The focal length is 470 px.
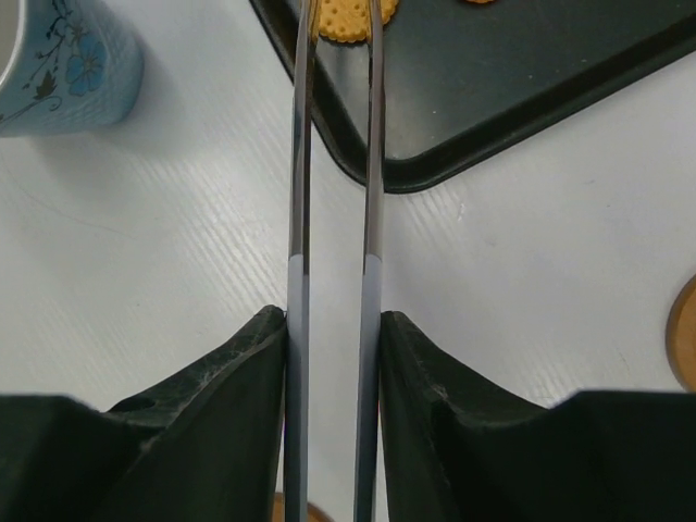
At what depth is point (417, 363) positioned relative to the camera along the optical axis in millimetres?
96

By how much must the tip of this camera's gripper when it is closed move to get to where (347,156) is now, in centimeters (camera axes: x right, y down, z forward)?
(0.4, -6.9, 8.0)

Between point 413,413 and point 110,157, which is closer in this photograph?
point 413,413

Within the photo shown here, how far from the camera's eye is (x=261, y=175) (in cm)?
24.9

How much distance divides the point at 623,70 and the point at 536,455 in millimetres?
229

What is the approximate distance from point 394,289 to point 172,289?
0.407ft

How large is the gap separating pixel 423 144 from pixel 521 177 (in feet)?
0.174

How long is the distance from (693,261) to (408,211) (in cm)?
14.8

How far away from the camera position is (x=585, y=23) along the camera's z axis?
0.226 m

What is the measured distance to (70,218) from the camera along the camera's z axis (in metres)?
0.260

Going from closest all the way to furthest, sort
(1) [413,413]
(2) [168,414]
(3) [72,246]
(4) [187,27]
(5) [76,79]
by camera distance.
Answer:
(2) [168,414] < (1) [413,413] < (5) [76,79] < (4) [187,27] < (3) [72,246]

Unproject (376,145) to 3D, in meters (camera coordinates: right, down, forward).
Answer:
(0.014, -0.058, 0.236)

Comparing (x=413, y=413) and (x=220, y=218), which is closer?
(x=413, y=413)

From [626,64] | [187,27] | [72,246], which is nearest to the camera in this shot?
[626,64]

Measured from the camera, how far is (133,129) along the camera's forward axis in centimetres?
25.0

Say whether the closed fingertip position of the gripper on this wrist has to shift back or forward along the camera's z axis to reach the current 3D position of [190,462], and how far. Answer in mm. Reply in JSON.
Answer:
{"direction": "back", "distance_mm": 94}

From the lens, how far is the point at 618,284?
0.806 ft

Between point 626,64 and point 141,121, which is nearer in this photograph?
point 626,64

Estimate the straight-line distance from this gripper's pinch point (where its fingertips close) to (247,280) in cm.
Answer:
12.1

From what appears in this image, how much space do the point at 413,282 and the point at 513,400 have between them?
172 mm

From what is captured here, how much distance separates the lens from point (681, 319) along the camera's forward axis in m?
0.241

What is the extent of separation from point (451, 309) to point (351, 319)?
0.054 m

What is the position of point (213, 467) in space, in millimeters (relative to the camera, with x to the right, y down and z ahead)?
(-19, 29, 65)

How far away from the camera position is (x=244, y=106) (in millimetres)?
244

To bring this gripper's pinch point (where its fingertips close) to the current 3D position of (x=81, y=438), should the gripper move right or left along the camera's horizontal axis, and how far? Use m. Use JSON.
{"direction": "left", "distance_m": 0.017}

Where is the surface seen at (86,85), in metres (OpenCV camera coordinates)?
(-0.104, -0.070, 0.183)

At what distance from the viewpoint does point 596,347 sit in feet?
0.825
